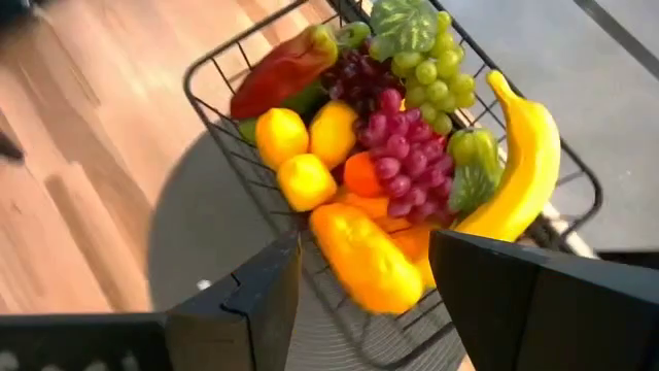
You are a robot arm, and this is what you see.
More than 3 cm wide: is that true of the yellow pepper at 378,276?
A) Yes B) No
A
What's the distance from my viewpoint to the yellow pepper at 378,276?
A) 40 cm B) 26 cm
B
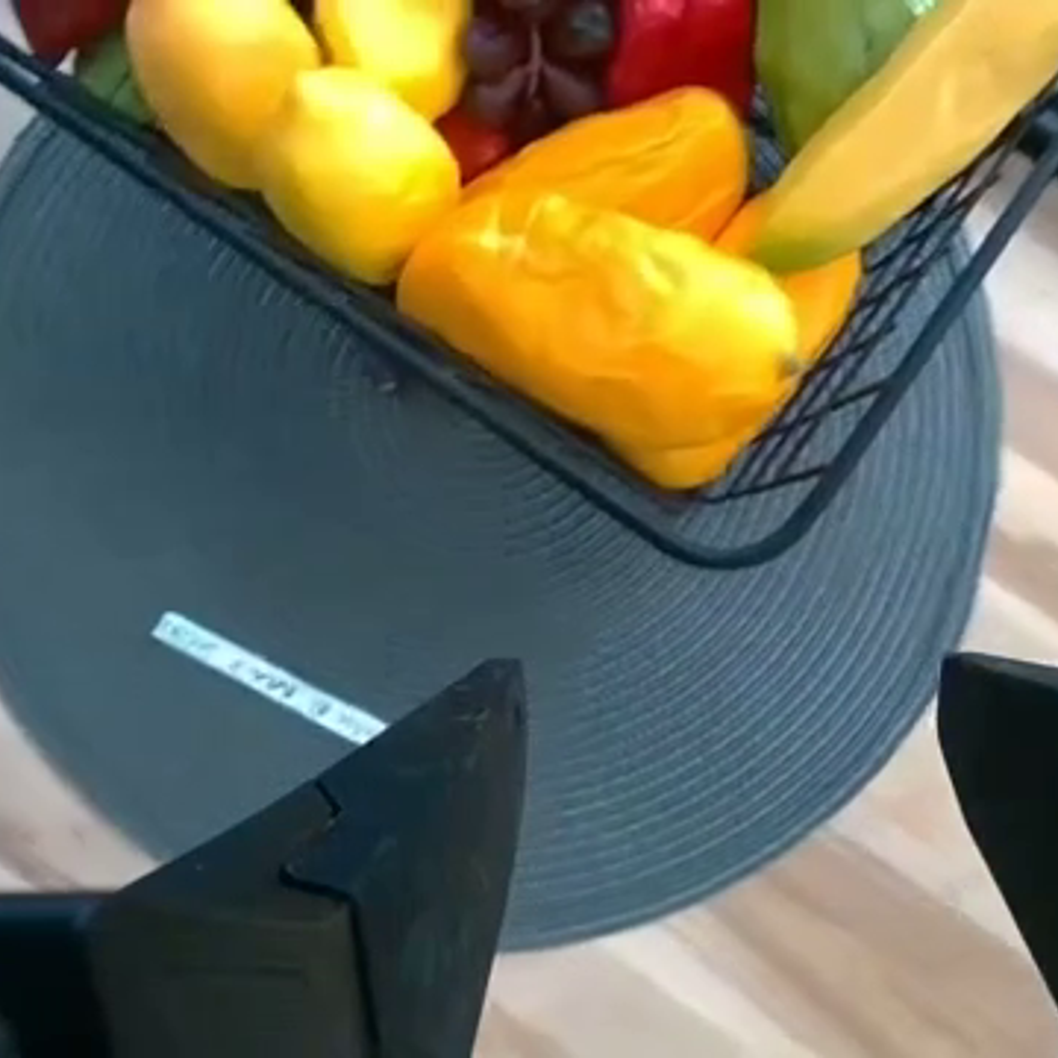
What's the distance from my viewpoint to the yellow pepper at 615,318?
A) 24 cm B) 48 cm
A
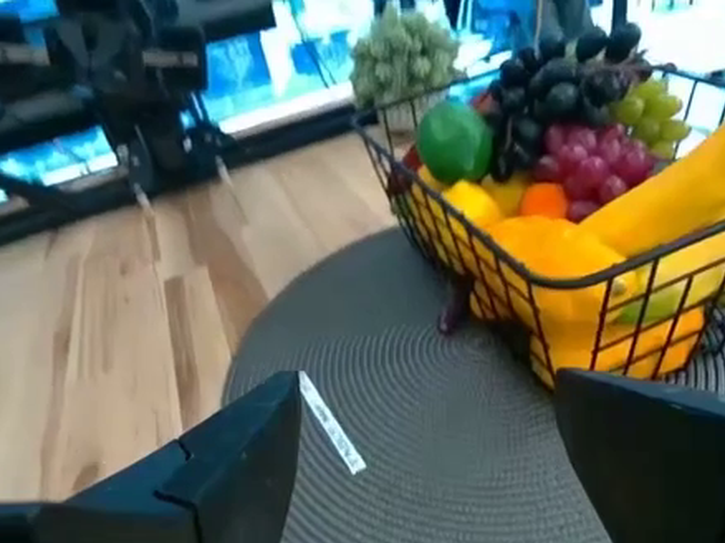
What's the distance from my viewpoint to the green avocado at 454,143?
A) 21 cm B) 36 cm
B
